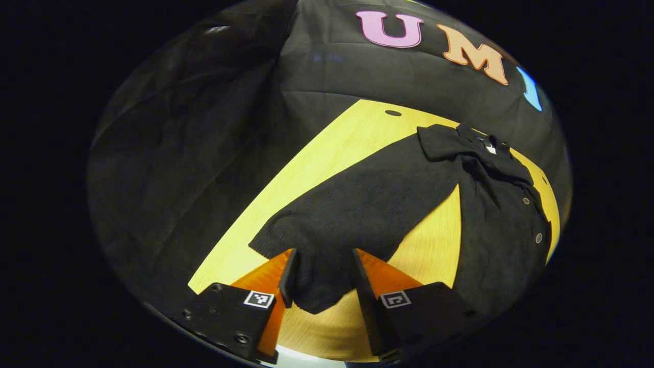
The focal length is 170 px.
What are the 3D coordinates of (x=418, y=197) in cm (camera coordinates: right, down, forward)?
(11.2, 1.6, 17.6)

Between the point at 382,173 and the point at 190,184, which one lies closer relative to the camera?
the point at 382,173

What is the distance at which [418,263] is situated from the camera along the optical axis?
119 millimetres

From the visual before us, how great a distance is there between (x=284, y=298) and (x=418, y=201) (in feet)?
0.577

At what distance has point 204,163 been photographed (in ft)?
1.243

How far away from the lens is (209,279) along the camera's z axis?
101mm

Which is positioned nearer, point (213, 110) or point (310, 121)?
point (213, 110)

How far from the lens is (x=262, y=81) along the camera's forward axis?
509 mm

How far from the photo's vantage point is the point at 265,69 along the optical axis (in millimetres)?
488

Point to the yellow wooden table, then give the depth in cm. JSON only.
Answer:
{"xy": [332, 153], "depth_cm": 25.3}

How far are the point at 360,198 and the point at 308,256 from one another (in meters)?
0.090

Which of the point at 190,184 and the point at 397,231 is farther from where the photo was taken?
the point at 190,184

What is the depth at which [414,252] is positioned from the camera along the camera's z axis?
5.10 inches

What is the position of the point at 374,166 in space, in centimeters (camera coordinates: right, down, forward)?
(6.5, -3.0, 21.7)

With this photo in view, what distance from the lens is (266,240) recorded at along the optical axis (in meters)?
0.140

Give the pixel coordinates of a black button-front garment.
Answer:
[503, 230]

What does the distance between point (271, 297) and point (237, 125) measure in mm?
598

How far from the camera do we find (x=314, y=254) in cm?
13.1

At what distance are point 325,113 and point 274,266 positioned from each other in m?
0.789
